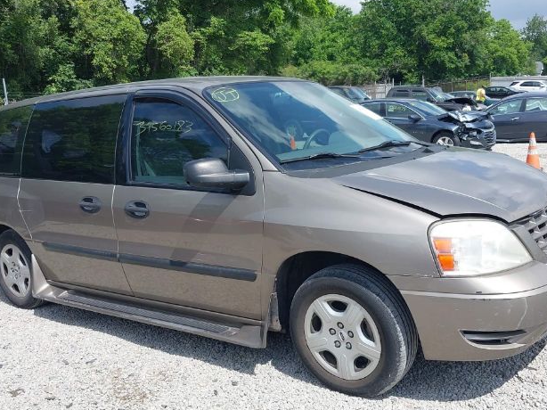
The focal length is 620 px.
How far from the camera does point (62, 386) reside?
12.8ft

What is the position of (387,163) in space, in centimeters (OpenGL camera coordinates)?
(69, 25, -376)

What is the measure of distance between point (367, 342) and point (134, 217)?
1786mm

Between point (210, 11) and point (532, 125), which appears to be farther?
point (210, 11)

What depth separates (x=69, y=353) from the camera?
4.41 m

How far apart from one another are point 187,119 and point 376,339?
1839 mm

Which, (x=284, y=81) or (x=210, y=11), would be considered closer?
(x=284, y=81)

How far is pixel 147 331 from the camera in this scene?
4745 mm

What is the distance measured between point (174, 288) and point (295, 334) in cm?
95

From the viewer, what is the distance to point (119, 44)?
99.3ft

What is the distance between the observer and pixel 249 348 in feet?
14.0

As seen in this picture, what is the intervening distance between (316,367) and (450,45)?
61332 millimetres

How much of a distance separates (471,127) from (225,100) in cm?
1209

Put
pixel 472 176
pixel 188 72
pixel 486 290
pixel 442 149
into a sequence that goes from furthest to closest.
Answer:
1. pixel 188 72
2. pixel 442 149
3. pixel 472 176
4. pixel 486 290

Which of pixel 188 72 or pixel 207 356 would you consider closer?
pixel 207 356

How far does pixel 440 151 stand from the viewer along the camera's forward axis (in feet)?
13.8

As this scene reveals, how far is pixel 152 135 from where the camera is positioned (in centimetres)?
421

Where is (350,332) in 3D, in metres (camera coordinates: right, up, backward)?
(0.42, -0.69, -3.36)

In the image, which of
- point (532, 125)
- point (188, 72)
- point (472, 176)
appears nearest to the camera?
point (472, 176)

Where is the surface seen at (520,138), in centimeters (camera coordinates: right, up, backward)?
(719, 193, -1794)

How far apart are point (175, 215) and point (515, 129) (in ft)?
52.7

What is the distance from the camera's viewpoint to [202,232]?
3.83 metres

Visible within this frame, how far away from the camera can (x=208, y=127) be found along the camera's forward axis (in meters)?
3.91
